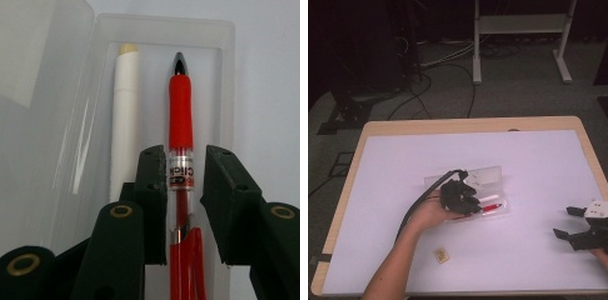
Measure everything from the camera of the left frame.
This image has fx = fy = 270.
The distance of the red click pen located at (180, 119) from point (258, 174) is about 50 mm.
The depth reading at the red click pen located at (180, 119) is 118 mm.
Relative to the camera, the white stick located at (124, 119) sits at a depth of 132 mm.
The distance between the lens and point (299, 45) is 152 mm.
